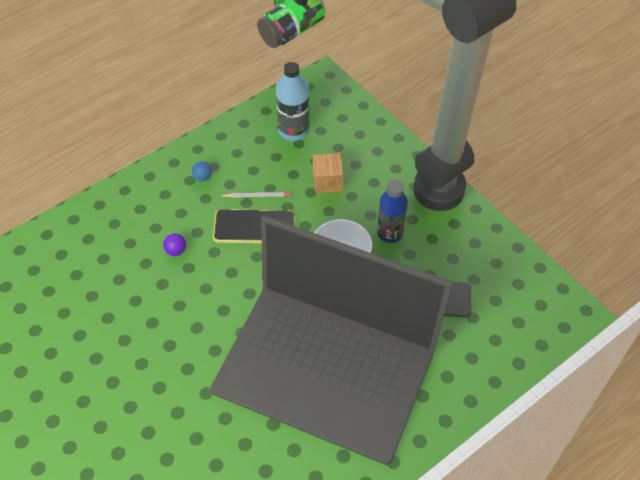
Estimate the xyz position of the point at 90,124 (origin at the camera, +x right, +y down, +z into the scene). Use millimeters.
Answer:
(-794, -400, 3026)

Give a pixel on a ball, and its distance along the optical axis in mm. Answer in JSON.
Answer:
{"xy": [174, 244], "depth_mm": 1594}

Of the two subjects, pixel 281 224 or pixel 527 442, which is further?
pixel 527 442

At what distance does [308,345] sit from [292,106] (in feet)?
1.584

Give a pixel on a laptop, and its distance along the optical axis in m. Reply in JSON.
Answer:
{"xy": [335, 341], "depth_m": 1.514}

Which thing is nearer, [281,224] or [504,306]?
[281,224]

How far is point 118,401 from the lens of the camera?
1464mm

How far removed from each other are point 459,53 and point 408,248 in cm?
41.1

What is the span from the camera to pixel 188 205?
5.553 ft

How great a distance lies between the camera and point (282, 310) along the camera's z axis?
1.547 meters

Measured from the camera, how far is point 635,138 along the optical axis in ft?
9.826

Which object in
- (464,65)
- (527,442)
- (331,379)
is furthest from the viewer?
(527,442)

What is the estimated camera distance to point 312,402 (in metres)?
1.451

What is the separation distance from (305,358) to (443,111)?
0.483 m

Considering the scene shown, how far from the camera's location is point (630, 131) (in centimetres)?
301.3

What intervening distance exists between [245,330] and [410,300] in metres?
0.303

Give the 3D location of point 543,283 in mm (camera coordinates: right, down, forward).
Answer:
(408, 79, 1595)

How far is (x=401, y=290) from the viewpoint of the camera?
4.623 feet

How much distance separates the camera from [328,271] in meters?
1.451
